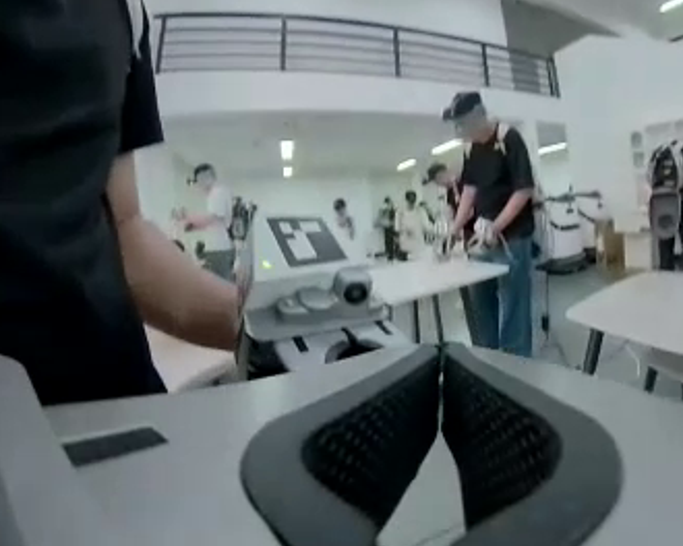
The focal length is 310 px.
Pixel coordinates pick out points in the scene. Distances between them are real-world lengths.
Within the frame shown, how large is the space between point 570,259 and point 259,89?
466.9cm

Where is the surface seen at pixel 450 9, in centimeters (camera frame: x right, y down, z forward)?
(147.2, -421.8, 366.0)

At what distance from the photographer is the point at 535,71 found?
13.069 ft

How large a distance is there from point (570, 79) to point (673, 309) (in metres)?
5.221

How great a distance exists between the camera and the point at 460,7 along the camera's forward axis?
3.674 meters

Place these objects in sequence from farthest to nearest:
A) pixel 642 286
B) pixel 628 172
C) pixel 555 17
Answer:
pixel 555 17 → pixel 628 172 → pixel 642 286

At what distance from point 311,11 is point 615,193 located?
17.179ft

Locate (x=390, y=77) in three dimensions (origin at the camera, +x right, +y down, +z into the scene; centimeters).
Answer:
(51.4, -258.2, 362.3)

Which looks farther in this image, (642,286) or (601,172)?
(601,172)

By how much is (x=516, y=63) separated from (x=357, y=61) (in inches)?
112.95

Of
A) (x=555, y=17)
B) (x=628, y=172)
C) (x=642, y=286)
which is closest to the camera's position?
(x=642, y=286)

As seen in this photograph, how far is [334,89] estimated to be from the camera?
3.624 m

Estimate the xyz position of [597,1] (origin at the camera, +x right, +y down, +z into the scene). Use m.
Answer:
(5.167, -5.828, 3.488)

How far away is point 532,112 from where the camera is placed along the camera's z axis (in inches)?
156.43

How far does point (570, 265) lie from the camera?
11.314 ft

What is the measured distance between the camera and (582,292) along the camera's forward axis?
277.0 centimetres

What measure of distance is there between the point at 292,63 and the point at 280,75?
295 mm

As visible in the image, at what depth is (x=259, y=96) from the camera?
3.599m

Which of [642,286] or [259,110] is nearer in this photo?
[642,286]

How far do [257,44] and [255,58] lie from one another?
0.696 feet

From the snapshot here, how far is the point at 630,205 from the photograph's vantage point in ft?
10.023

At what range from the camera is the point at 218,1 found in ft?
10.998

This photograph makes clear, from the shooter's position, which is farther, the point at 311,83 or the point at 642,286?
the point at 311,83
